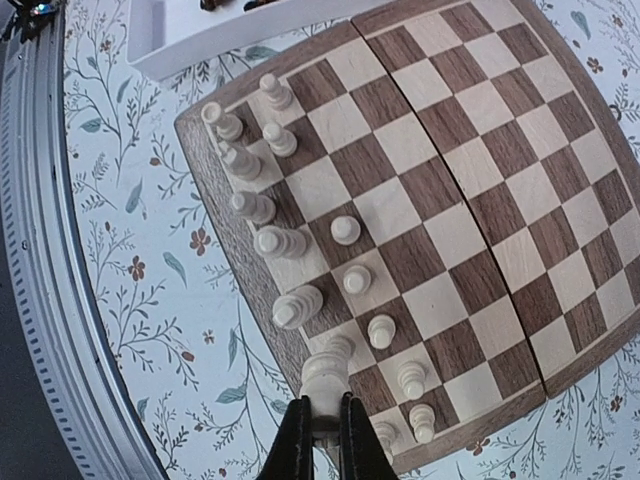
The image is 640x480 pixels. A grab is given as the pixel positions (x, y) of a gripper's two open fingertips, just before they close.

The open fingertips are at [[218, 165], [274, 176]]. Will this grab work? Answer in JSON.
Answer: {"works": false, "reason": "blocked"}

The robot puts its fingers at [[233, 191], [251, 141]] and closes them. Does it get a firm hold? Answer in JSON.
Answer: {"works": true}

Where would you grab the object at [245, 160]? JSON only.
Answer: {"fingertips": [[220, 185], [275, 148]]}

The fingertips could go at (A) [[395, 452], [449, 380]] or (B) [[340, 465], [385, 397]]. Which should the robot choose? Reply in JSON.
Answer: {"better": "A", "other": "misses"}

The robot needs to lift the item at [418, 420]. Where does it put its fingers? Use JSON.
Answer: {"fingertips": [[392, 425], [450, 407]]}

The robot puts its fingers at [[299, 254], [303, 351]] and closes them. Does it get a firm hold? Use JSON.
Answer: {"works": true}

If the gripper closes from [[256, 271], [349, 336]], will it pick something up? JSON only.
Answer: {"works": false, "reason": "blocked"}

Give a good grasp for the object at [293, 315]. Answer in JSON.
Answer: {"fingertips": [[281, 273], [322, 334]]}

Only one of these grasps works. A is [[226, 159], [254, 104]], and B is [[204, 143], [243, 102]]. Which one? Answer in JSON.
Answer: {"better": "B", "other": "blocked"}

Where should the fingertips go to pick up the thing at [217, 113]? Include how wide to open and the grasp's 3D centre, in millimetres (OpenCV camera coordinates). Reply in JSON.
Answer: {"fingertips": [[209, 146], [245, 105]], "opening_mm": 34, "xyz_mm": [-60, -70, 202]}

